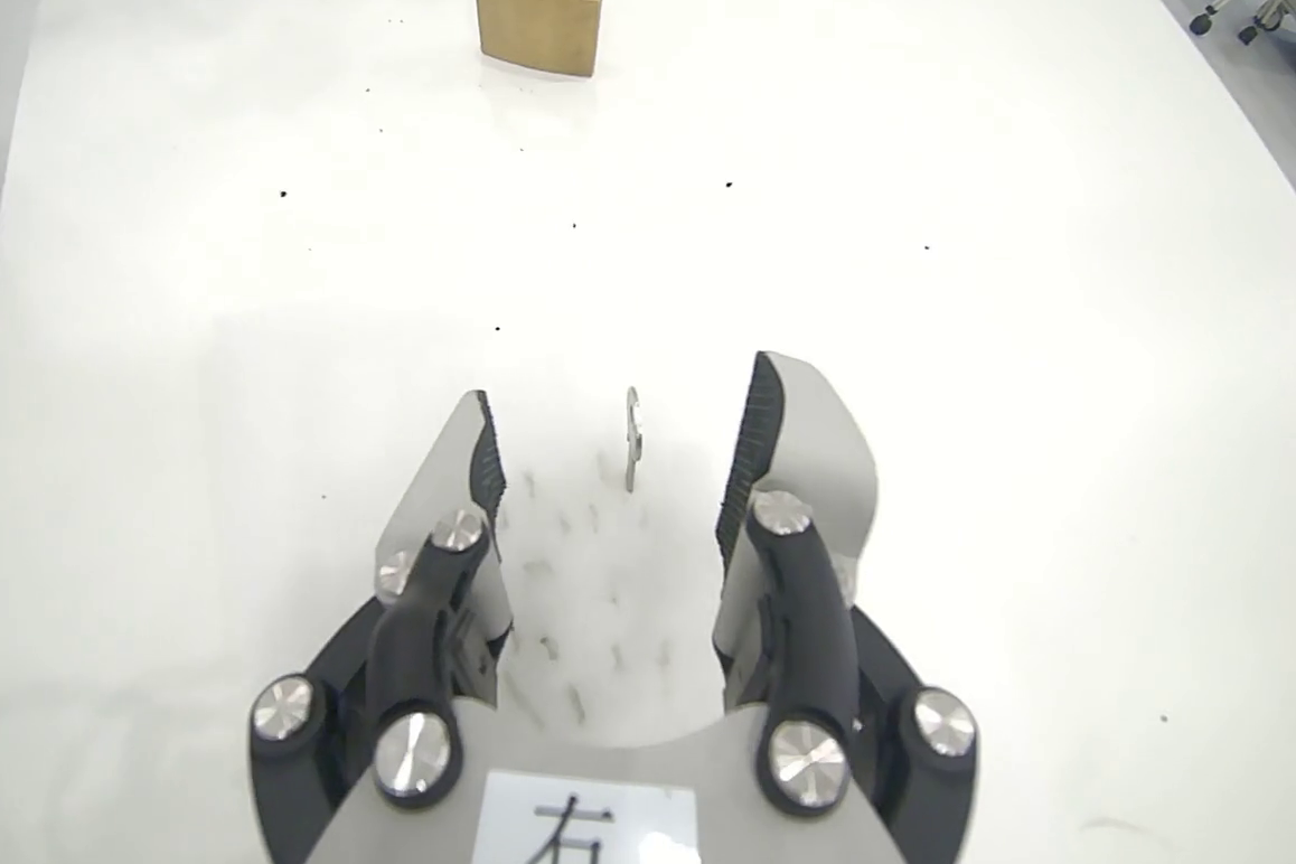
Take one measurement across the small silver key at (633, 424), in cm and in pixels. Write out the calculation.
True size ≈ 3.1 cm
Opposite edges: (633, 490), (634, 387)
Size in the image = √((634 - 633)² + (490 - 387)²) = 103 px
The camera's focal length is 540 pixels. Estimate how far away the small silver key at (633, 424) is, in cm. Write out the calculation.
Distance from the camera = focal length × true size / size in the image = 540 × 3.1 / 103 = 16.3 cm
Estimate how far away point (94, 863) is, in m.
0.113
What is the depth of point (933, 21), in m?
0.244
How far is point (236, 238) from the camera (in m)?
0.173
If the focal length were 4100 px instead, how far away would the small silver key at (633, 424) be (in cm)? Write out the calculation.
Distance from the camera = focal length × true size / size in the image = 4100 × 3.1 / 103 = 123.4 cm
